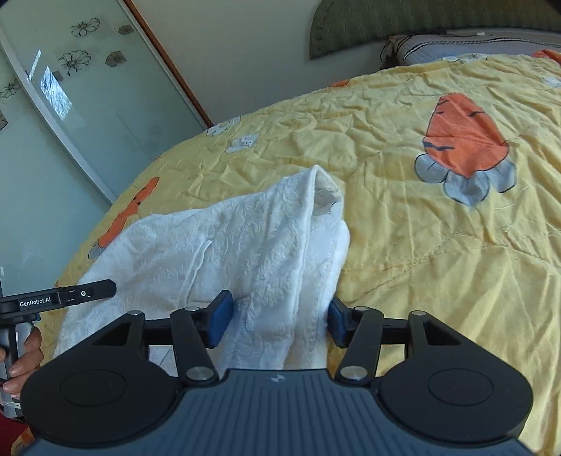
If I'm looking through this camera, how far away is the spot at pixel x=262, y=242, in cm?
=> 14.7 cm
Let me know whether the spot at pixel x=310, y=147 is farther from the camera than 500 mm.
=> no
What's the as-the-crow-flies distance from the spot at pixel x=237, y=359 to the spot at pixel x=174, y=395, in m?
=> 0.070 m
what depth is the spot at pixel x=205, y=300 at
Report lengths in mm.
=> 164 mm
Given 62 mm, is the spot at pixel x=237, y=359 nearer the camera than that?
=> no
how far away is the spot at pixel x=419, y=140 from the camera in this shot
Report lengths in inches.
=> 8.9 in
